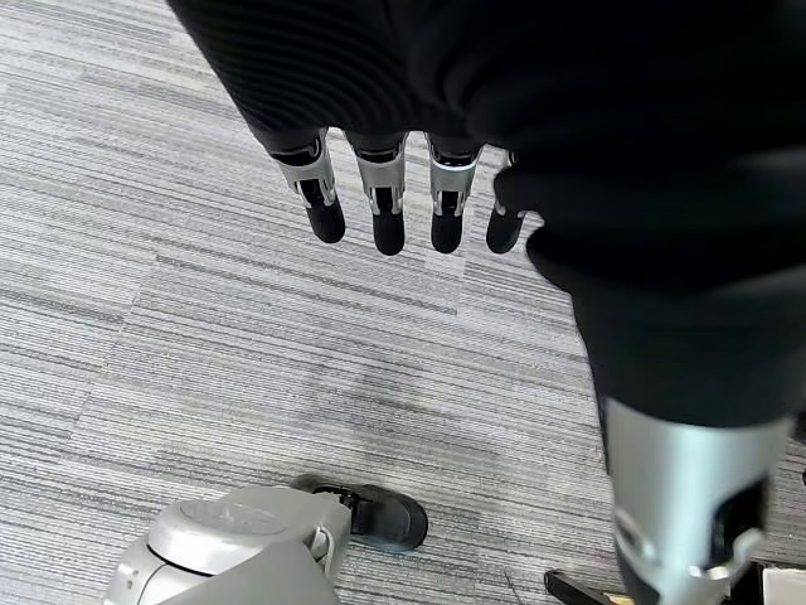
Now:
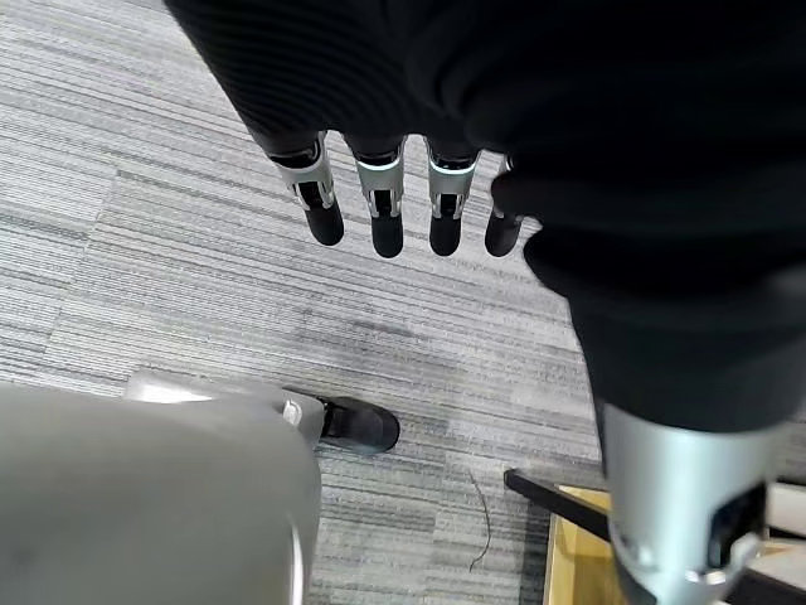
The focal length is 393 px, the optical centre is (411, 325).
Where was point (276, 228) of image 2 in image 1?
[304, 307]
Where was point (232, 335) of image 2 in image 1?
[256, 418]
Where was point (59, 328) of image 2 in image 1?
[87, 413]
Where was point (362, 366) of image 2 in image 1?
[387, 449]
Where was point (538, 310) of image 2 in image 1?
[570, 385]
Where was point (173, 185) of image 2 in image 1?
[208, 269]
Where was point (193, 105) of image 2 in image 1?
[231, 194]
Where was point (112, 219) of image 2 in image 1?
[148, 303]
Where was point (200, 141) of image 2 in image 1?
[236, 227]
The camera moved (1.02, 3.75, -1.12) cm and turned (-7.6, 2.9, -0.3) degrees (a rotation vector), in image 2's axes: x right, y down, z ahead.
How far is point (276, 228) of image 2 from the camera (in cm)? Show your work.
Match in image 1: (304, 307)
Lens distortion: small
Without the rotation = (304, 307) rotated by (7.6, -2.9, 0.3) degrees = (281, 253)
Disparity in y = 253 - 228 = 25 px
Pixels from centre = 253 - 325 = -72 px
Depth = (focal length * move down - pixels from centre * move ahead) / disparity = (393 * 3.75 - (-72) * (-1.12)) / 25 = (1473.75 - 80.64) / 25 = 1393.11 / 25 = 55.7 cm
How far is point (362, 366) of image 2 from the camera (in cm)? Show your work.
Match in image 1: (387, 449)
Lens distortion: small
Without the rotation = (387, 449) rotated by (7.6, -2.9, 0.3) degrees = (368, 394)
Disparity in y = 394 - 366 = 28 px
Pixels from centre = 394 - 325 = 69 px
Depth = (focal length * move down - pixels from centre * move ahead) / disparity = (393 * 3.75 - 69 * (-1.12)) / 28 = (1473.75 - (-77.28)) / 28 = 1551.03 / 28 = 55.4 cm
